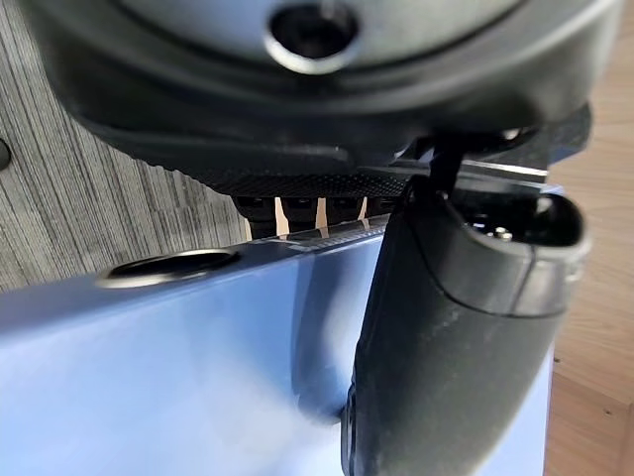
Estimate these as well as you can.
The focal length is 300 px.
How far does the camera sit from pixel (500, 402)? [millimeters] 63 millimeters
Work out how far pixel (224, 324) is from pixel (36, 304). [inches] 1.7 inches
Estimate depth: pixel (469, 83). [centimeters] 4.5 centimeters
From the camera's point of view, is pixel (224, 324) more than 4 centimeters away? yep
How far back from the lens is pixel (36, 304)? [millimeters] 70 millimeters
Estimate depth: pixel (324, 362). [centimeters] 9.7 centimeters
